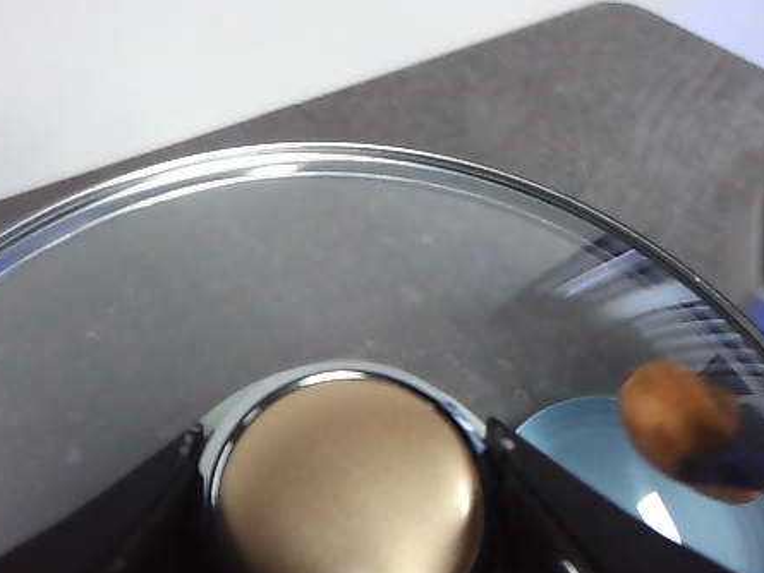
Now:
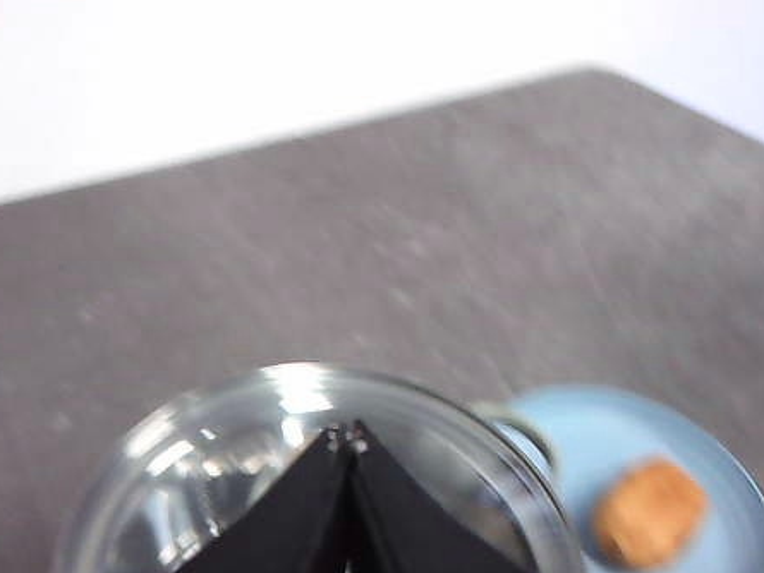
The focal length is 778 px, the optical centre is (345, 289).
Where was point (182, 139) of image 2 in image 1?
[179, 121]
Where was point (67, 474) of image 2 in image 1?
hidden
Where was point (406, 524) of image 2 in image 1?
on the gripper
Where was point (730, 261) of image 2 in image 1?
[758, 232]
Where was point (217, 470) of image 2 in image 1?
hidden
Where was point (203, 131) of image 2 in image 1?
[200, 110]
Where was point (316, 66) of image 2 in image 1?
[315, 30]
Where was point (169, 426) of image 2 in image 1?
hidden
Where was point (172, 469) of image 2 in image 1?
hidden
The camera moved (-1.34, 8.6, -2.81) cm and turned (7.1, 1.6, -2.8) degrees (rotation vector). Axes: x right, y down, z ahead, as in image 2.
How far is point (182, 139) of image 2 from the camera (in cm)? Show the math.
Match in image 1: (179, 121)
Lens distortion: small
Without the rotation = (179, 121) rotated by (-7.1, -1.6, 2.8) degrees = (166, 211)
Shift in y = 211 - 139 = 72 px
Pixels from centre = 211 - 289 = -78 px
Depth = (focal length * move down - pixels from centre * move ahead) / shift = (778 * 8.6 - (-78) * (-2.81)) / 72 = (6690.8 - 219.18) / 72 = 6471.62 / 72 = 89.9 cm
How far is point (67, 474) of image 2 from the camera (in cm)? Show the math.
Match in image 1: hidden, so can't triangulate
Depth by eye ~ 54.5 cm
